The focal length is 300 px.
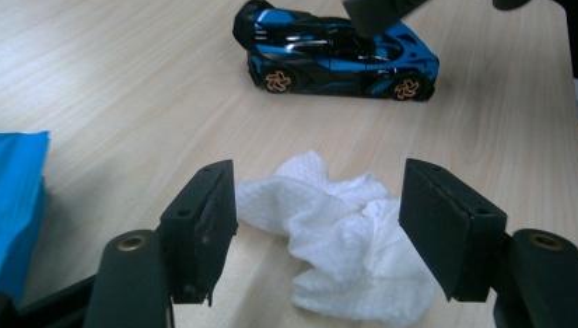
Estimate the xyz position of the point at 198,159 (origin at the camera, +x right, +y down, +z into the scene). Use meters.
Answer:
(-0.053, -0.003, 0.177)

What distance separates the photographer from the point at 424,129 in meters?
0.207

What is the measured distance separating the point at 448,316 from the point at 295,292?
0.072m

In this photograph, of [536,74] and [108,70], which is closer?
[108,70]

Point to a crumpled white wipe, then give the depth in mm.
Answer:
(343, 240), 127 mm

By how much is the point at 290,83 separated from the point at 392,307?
0.471ft

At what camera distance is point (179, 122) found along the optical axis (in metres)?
0.191

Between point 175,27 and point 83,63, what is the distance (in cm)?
7.6

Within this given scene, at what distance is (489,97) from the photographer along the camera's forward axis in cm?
23.3

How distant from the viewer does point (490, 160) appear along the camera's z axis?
19.6cm

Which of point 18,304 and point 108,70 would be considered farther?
point 108,70

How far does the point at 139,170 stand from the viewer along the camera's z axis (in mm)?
169

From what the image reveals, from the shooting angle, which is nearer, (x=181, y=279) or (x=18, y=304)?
(x=181, y=279)

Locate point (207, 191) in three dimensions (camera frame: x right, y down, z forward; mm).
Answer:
(-20, 7, 77)

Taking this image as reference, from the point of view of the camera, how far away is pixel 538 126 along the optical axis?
0.718ft

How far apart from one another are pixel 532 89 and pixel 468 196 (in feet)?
0.801

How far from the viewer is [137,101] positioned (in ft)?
0.652

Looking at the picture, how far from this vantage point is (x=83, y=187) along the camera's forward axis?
0.160m
